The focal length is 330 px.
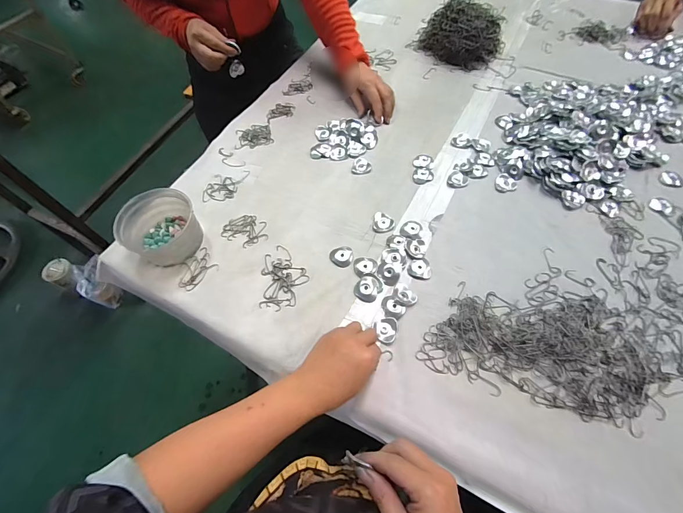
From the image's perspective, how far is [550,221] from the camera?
1.796 ft

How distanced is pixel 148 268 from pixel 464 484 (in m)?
0.537

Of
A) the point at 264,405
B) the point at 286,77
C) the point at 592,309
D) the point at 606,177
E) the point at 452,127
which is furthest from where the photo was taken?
the point at 286,77

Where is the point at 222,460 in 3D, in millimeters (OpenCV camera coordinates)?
(-110, 189, 305)

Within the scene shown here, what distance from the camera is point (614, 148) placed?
59.5 cm

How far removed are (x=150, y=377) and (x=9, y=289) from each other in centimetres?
75.9

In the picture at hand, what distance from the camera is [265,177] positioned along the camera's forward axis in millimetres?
613

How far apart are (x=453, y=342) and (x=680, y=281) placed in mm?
358

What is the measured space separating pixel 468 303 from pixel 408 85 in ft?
1.735

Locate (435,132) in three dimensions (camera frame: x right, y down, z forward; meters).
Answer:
(0.188, -0.249, 0.661)

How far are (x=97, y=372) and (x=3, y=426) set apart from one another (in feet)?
1.011

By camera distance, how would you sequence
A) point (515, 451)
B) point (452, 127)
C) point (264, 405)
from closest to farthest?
point (264, 405), point (515, 451), point (452, 127)

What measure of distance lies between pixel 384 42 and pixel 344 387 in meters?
0.846

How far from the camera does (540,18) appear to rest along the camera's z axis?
870mm

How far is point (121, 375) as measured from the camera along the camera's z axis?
1.296 m

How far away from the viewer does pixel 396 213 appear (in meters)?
0.565

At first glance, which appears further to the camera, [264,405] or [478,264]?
[478,264]

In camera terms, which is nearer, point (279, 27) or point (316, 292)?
point (316, 292)

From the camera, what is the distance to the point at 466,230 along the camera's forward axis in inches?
21.21

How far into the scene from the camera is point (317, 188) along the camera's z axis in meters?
0.598

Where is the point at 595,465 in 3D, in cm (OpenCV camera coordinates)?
(29.5, 24.3, 38.3)

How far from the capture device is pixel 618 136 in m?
0.602

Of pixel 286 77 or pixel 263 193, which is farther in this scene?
pixel 286 77
